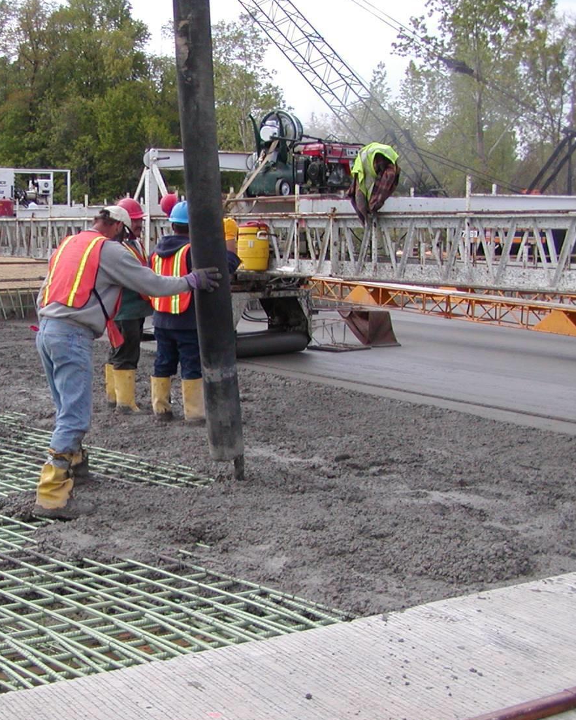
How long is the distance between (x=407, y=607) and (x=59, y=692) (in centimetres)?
164

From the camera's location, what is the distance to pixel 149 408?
384 inches

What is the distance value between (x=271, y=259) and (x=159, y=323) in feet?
18.0

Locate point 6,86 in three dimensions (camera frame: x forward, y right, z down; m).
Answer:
(64.60, -17.48, -16.99)

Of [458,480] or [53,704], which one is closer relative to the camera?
[53,704]

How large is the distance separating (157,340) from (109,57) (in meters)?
55.2

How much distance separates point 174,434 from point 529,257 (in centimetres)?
901

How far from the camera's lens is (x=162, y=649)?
4236 millimetres

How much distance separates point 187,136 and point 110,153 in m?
50.0

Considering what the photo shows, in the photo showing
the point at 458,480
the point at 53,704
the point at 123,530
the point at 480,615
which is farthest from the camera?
the point at 458,480

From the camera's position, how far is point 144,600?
4.88 m

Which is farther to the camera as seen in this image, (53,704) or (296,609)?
(296,609)

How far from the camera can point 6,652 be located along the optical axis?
4188 millimetres

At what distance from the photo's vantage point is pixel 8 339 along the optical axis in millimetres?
15011

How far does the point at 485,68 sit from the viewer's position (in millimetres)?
41792

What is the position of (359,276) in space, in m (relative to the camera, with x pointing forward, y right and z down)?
(12.85, 0.88, -1.03)

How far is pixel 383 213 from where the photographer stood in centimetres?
1220

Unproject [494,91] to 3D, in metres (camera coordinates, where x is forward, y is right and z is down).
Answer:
(42.38, 8.40, -10.95)

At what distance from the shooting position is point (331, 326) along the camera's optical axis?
619 inches

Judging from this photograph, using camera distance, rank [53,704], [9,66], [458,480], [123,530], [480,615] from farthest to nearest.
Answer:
1. [9,66]
2. [458,480]
3. [123,530]
4. [480,615]
5. [53,704]

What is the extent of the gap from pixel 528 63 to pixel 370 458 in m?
37.6

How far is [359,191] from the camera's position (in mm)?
12118

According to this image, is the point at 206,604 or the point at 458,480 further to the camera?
the point at 458,480
